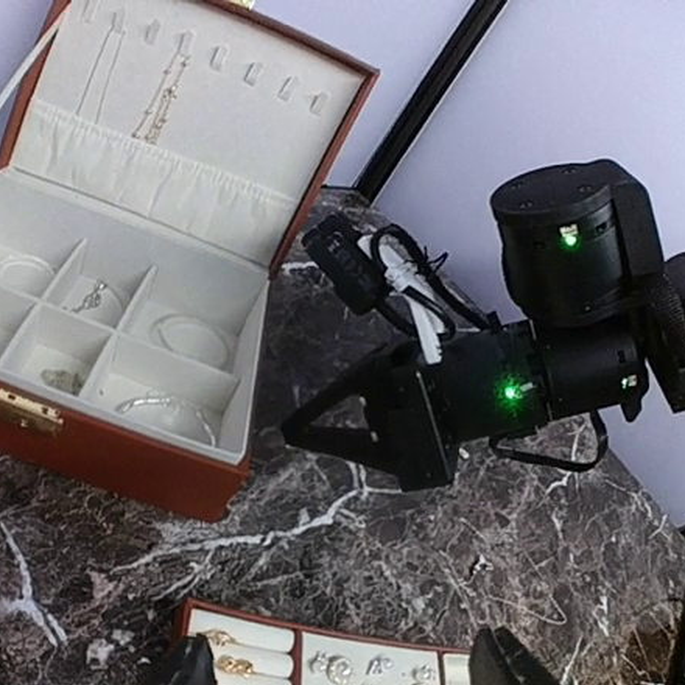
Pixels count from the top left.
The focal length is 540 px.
Q1. How far must the arm move sideways so the gripper is aligned with the box near <73, 323>? Tell me briefly.
A1. Should be 16.2 cm left.

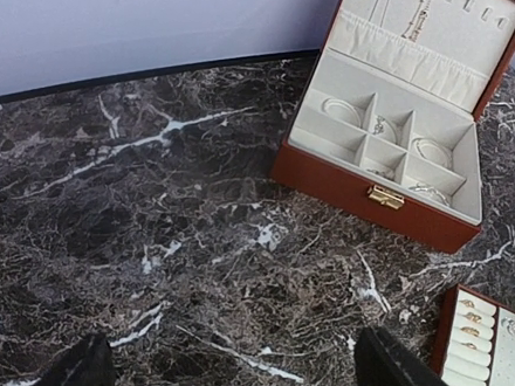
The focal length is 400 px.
Q2. How far must the arm move sideways so the gripper is aligned with the box near <380, 144>? Tell me briefly.
A2. Should be 17.2 cm right.

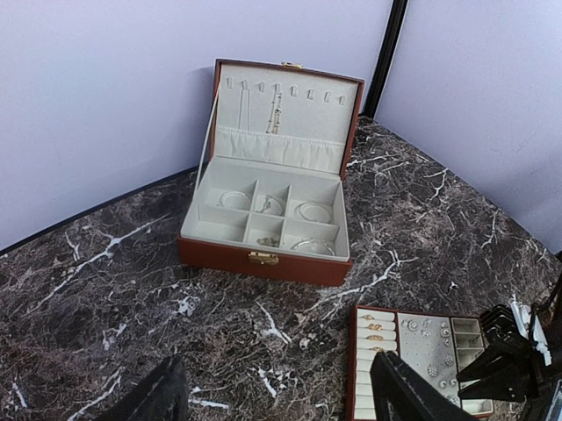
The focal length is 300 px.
Q3. How far must the arm move sideways so the gripper is aligned with the brown box near <266, 217>? Tell me briefly.
A3. Should be 1.6 cm left.

